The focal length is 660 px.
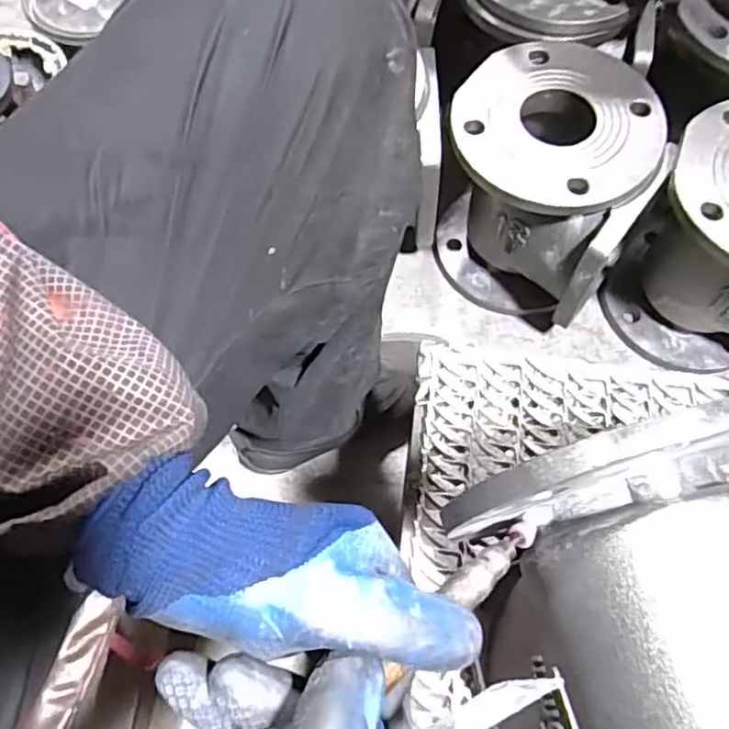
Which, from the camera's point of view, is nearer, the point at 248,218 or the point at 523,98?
the point at 248,218

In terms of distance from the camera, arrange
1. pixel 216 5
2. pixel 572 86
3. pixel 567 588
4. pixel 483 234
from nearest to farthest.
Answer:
pixel 216 5 → pixel 567 588 → pixel 572 86 → pixel 483 234

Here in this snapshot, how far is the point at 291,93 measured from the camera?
0.269 metres

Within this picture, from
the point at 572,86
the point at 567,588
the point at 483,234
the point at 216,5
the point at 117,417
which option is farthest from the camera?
the point at 483,234

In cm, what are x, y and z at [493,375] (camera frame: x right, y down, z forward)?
(9.3, 0.8, 47.2)

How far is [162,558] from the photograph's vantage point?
0.229 metres

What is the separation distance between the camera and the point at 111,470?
8.51 inches

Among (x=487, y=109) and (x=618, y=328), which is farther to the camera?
(x=618, y=328)

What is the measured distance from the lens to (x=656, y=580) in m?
0.267

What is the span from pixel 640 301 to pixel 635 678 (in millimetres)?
508

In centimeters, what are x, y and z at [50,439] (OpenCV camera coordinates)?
(-10.8, 2.6, 22.6)

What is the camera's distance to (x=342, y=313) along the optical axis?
0.355 metres

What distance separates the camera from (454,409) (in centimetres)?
46.5

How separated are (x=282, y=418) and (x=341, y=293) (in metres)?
0.189

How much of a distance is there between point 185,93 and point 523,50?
431 millimetres

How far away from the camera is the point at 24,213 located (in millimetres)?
268

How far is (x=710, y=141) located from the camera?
0.550 metres

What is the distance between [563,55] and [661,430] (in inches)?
17.91

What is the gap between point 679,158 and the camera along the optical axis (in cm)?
54.3

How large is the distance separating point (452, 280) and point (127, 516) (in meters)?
0.528

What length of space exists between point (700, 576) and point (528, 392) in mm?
211

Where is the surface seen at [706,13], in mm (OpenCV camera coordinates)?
(302, -310, 579)

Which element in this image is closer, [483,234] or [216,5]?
[216,5]
